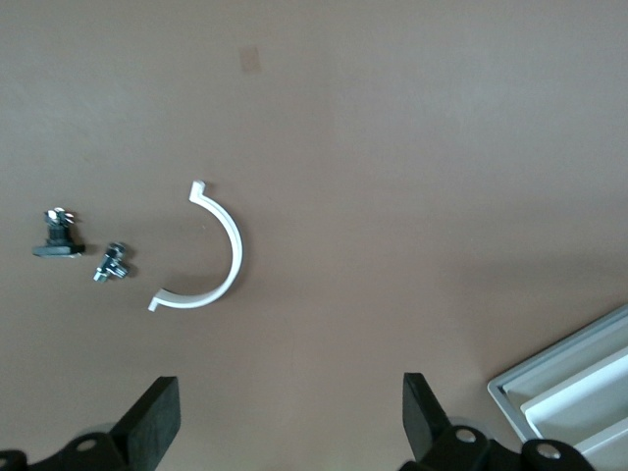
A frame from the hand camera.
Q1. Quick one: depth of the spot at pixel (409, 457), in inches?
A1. Around 24.1 inches

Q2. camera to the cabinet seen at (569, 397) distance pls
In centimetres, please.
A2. Around 48.2 centimetres

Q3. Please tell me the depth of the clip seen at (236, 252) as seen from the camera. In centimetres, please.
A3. Around 51.6 centimetres

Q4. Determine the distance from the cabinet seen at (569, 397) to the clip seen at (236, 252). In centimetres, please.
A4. Around 47.1 centimetres

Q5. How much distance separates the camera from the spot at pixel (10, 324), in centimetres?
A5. Around 55.8 centimetres

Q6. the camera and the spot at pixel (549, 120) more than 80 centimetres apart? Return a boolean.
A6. False

